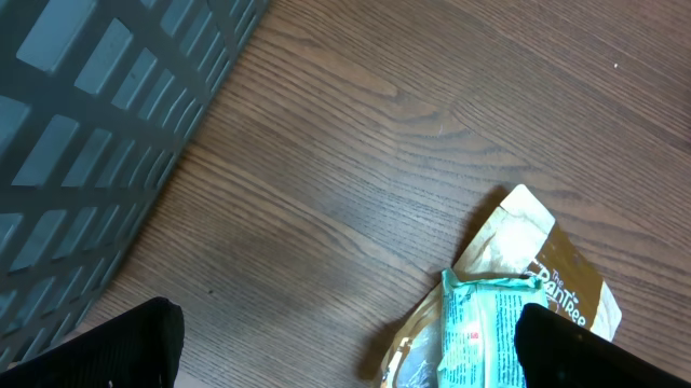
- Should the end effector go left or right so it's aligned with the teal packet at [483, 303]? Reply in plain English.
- Relative to the gripper, the teal packet at [483, 303] is on the right.
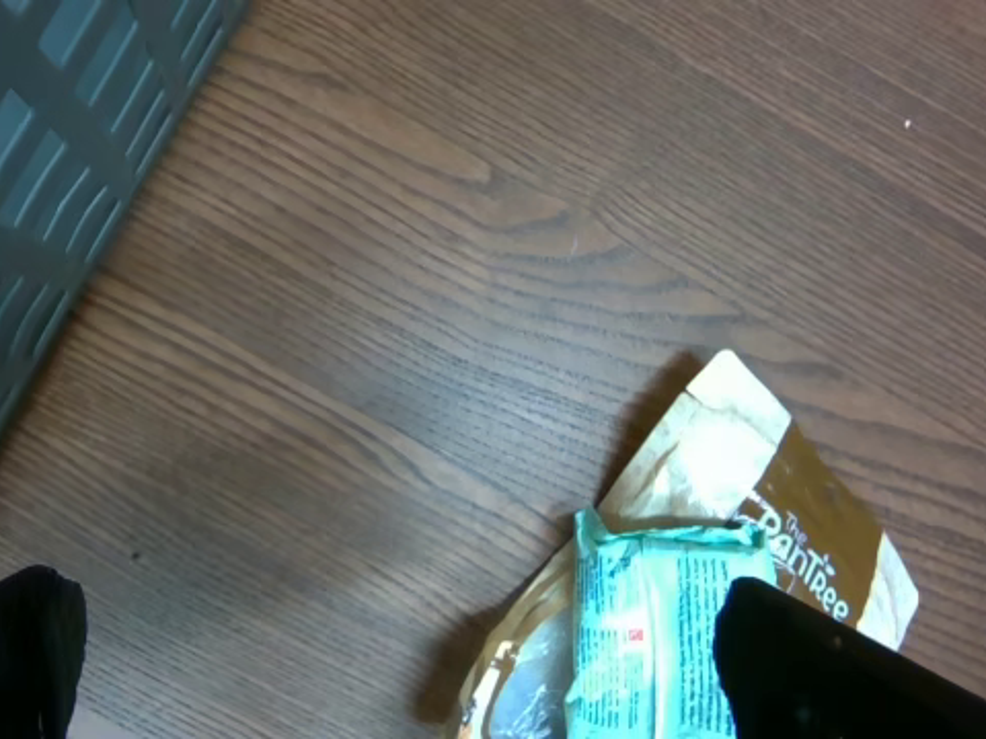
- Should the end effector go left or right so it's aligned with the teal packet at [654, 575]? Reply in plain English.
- Relative to the gripper, the teal packet at [654, 575] is on the right.
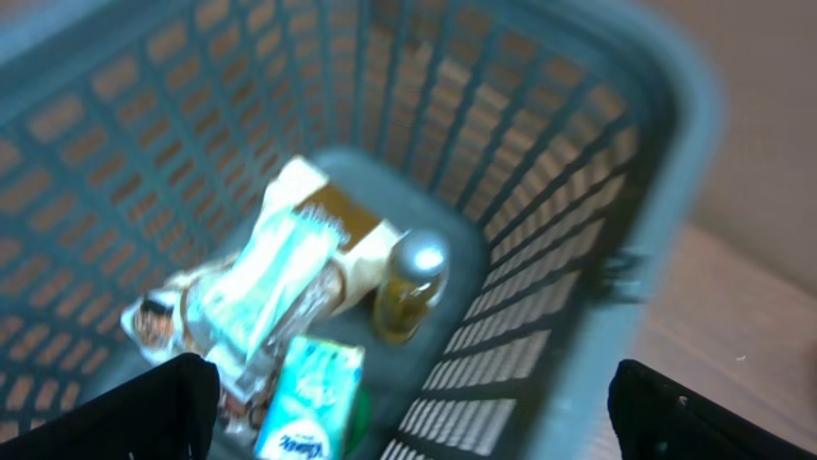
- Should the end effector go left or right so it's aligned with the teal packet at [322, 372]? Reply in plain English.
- Relative to the gripper, the teal packet at [322, 372] is on the left.
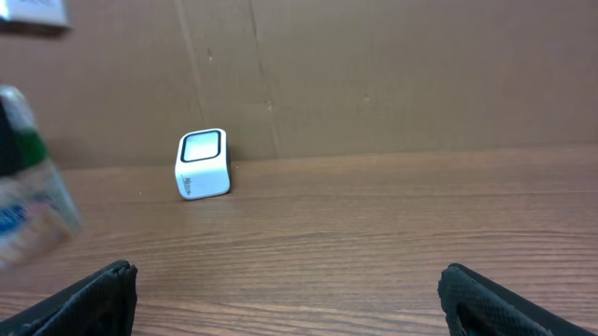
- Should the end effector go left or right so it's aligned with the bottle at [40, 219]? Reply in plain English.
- Relative to the gripper, the bottle at [40, 219] is on the left.
